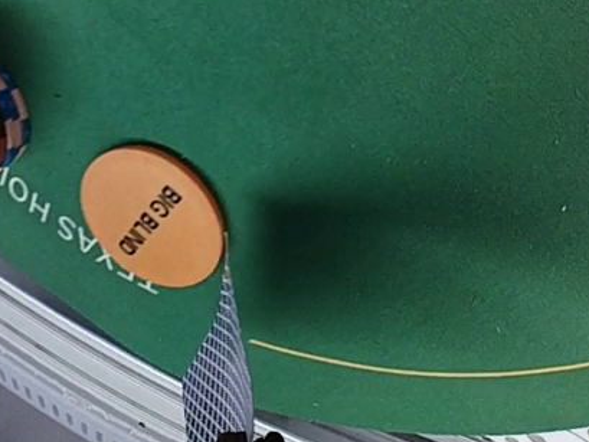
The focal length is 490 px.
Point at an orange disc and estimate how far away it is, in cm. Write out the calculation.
Location: (150, 210)
Opposite edges: (96, 158), (211, 273)
Size in pixels = √((211 − 96)² + (273 − 158)²) = 163 px
Physical size ≈ 4.9 cm
Distance = focal length × physical size ÷ size in pixels = 490 × 4.9 ÷ 163 = 14.7 cm
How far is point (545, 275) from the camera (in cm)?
10.8
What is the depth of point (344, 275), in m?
0.132
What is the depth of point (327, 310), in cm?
14.0
